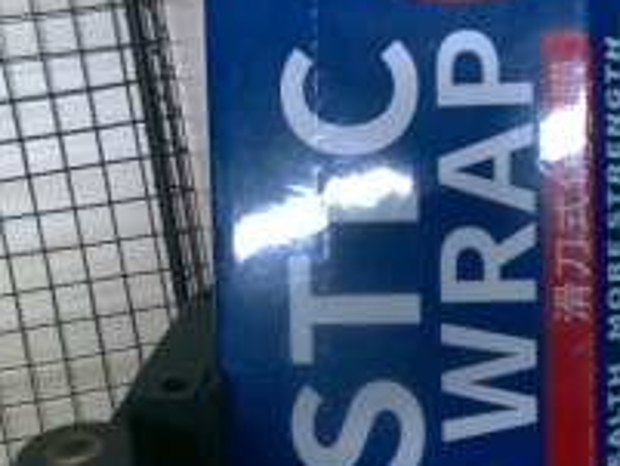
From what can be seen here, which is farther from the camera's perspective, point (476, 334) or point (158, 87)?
point (158, 87)

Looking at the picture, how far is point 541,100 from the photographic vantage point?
6.4 centimetres

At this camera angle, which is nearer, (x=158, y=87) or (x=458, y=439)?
(x=458, y=439)

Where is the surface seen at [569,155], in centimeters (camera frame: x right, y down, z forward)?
(2.5, -0.7, 6.4)

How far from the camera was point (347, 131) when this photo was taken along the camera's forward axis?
64 millimetres

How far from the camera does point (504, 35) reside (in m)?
0.064

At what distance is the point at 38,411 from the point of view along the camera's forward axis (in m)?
0.242

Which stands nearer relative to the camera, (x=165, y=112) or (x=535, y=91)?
(x=535, y=91)

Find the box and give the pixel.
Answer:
(427,297)

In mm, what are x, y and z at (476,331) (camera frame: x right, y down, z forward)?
(16, 10, 64)

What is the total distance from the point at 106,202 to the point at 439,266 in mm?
195

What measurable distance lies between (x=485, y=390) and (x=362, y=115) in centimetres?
2.9

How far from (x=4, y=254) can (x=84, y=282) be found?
1.11 inches

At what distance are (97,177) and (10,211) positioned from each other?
32 millimetres

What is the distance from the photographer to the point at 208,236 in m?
0.241

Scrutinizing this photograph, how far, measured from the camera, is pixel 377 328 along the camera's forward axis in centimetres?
6.5

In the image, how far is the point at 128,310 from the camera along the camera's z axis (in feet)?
0.793

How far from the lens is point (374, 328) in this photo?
0.212ft
